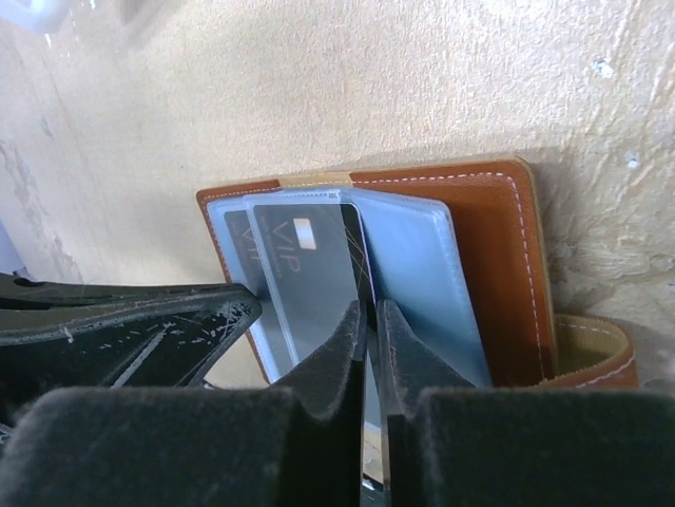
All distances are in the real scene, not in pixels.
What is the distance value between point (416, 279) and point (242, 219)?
87mm

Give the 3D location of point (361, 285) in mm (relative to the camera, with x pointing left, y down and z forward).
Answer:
(-8, 11, 151)

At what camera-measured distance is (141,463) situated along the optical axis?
0.032 m

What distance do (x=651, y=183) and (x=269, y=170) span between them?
0.126 metres

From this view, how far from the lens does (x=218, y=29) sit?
0.163m

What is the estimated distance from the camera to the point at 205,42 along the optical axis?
0.172 metres

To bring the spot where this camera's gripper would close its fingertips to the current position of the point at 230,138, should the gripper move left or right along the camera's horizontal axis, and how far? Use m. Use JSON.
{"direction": "left", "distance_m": 0.053}

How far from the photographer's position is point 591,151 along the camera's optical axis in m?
0.094

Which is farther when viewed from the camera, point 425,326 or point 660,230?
point 425,326

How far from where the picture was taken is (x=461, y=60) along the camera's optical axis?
10.6cm

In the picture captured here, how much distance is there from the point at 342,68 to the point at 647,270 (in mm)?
95

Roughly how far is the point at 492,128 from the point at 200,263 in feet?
0.607

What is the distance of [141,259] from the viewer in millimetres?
314

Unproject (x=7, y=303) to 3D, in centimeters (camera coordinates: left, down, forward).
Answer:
(11.2, 1.7, 16.4)

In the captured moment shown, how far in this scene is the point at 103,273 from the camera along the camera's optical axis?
0.389 metres

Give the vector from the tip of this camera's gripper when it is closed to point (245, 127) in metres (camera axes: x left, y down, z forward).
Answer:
(0.046, -0.065, 0.027)

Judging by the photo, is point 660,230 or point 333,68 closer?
point 660,230

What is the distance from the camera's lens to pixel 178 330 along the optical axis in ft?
0.572

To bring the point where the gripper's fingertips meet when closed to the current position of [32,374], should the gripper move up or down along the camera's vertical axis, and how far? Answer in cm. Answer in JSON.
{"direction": "down", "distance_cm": 2.1}

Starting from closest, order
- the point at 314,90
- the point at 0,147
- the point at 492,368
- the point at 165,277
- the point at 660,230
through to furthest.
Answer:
the point at 660,230 → the point at 492,368 → the point at 314,90 → the point at 165,277 → the point at 0,147

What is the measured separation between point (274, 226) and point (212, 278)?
0.091 metres

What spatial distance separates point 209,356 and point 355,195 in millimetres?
93

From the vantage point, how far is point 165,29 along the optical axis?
186mm

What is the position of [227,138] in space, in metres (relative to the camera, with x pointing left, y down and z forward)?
(0.043, -0.045, 0.187)

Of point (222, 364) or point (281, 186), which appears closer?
point (281, 186)

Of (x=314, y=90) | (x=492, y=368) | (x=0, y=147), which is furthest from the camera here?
(x=0, y=147)

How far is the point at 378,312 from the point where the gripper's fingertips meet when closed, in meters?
0.016
